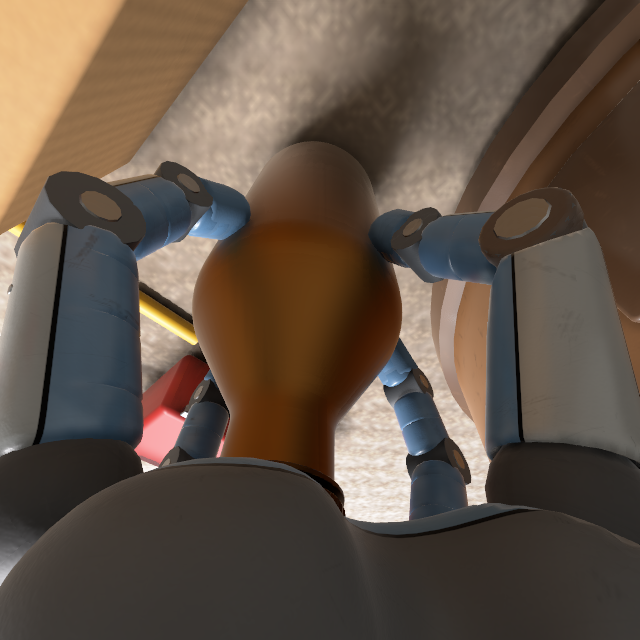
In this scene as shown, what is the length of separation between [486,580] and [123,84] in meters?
0.217

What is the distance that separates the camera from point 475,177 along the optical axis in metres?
0.267

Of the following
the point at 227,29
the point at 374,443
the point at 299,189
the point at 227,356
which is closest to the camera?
the point at 227,356

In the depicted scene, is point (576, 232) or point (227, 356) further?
point (227, 356)

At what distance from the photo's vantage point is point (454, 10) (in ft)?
0.735

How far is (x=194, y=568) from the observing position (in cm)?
2.6

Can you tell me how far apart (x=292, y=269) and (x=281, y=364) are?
35 millimetres

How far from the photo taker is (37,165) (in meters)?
0.148

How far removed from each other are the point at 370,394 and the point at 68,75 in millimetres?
440

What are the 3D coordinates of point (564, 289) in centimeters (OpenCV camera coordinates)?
(4.7, -0.6, 6.4)

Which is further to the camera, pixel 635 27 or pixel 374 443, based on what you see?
pixel 374 443

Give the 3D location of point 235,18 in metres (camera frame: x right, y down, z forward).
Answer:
(-0.058, -0.207, 0.229)

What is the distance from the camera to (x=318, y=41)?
0.773 ft

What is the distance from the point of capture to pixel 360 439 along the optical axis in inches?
21.76

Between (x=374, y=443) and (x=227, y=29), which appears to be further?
(x=374, y=443)

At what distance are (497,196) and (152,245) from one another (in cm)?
24.0

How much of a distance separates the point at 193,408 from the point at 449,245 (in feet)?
0.478

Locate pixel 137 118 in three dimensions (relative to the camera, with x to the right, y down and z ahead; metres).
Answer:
(-0.117, -0.129, 0.213)

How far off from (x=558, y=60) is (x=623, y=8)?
3.4 cm

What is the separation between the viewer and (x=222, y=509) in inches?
1.19

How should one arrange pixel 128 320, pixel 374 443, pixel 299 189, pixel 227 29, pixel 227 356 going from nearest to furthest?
pixel 128 320, pixel 227 356, pixel 299 189, pixel 227 29, pixel 374 443

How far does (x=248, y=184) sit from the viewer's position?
0.978 ft

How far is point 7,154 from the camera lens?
0.137m
